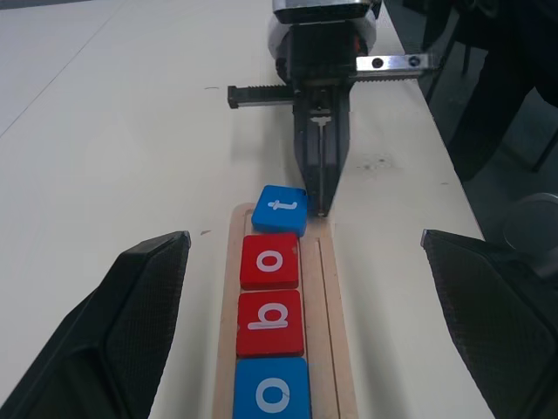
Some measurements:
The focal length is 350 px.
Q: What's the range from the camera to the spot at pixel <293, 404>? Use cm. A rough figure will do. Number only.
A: 13
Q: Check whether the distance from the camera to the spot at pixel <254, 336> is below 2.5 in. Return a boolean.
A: false
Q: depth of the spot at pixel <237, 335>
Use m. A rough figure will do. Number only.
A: 0.15
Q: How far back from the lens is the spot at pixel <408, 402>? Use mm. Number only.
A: 143
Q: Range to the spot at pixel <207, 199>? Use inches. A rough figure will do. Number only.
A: 9
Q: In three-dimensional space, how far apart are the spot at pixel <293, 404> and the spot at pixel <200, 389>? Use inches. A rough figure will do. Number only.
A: 2
